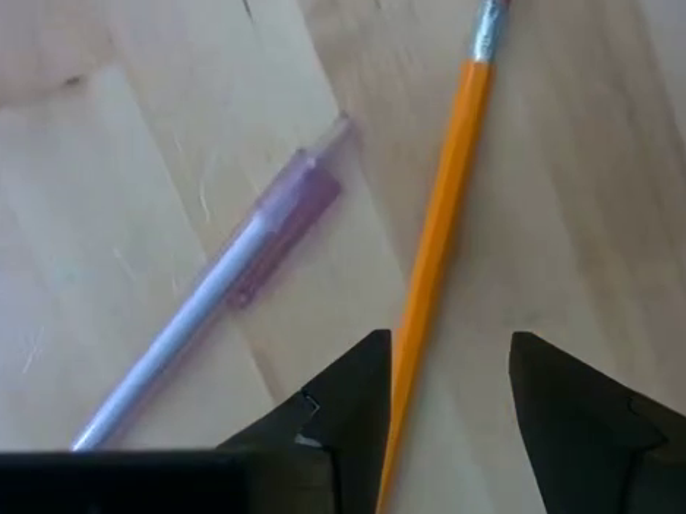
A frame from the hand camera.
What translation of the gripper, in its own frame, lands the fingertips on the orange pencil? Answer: right: 0.2 in; up: 1.9 in; forward: 1.7 in
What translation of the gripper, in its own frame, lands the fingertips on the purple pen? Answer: left: 1.6 in; up: 1.2 in; forward: 1.6 in
